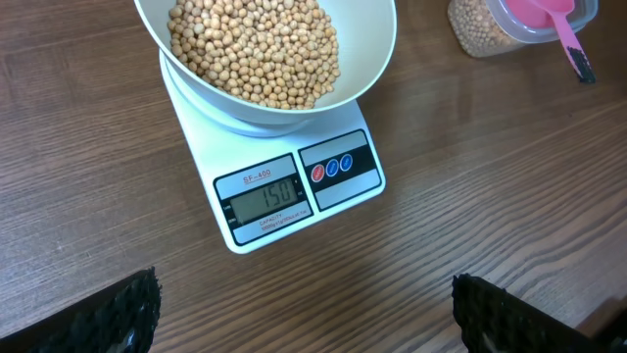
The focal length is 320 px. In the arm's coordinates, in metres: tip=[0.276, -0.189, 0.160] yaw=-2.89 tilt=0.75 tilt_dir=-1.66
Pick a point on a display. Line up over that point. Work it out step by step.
Display: at (272, 196)
Spot straight below the gripper: (250, 267)
Error right in the image ~ 0.013 m
Error up in the image ~ 0.055 m
Image right, in the arm's axes = (cos(yaw), sin(yaw)) = (cos(-2.89), sin(-2.89)) = (-0.969, -0.249)
Image up, in the arm's axes = (-sin(yaw), cos(yaw)) = (0.249, -0.969)
Move = error right * image right + error up * image up = 0.013 * (-0.969, -0.249) + 0.055 * (0.249, -0.969) = (0.001, -0.057) m
Goal = tip + move = (0.276, -0.189) + (0.001, -0.057) = (0.277, -0.246) m
Distance to move = sqrt(0.001**2 + (-0.057)**2) = 0.057 m
Lined up before moving (within 0.02 m)? 0.057 >= 0.02, so no
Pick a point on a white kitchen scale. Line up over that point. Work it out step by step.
White kitchen scale: at (288, 173)
Spot straight below the gripper: (250, 267)
Error right in the image ~ 0.025 m
Error up in the image ~ 0.075 m
Image right, in the arm's axes = (cos(yaw), sin(yaw)) = (cos(-2.89), sin(-2.89)) = (-0.969, -0.249)
Image up, in the arm's axes = (-sin(yaw), cos(yaw)) = (0.249, -0.969)
Move = error right * image right + error up * image up = 0.025 * (-0.969, -0.249) + 0.075 * (0.249, -0.969) = (-0.006, -0.079) m
Goal = tip + move = (0.276, -0.189) + (-0.006, -0.079) = (0.270, -0.268) m
Distance to move = sqrt((-0.006)**2 + (-0.079)**2) = 0.079 m
Lined up before moving (within 0.02 m)? 0.079 >= 0.02, so no
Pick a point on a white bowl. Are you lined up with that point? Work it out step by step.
White bowl: at (362, 18)
Spot straight below the gripper: (250, 267)
Error right in the image ~ 0.069 m
Error up in the image ~ 0.191 m
Image right, in the arm's axes = (cos(yaw), sin(yaw)) = (cos(-2.89), sin(-2.89)) = (-0.969, -0.249)
Image up, in the arm's axes = (-sin(yaw), cos(yaw)) = (0.249, -0.969)
Move = error right * image right + error up * image up = 0.069 * (-0.969, -0.249) + 0.191 * (0.249, -0.969) = (-0.019, -0.202) m
Goal = tip + move = (0.276, -0.189) + (-0.019, -0.202) = (0.257, -0.391) m
Distance to move = sqrt((-0.019)**2 + (-0.202)**2) = 0.203 m
Lined up (within 0.02 m)? 0.203 >= 0.02, so no
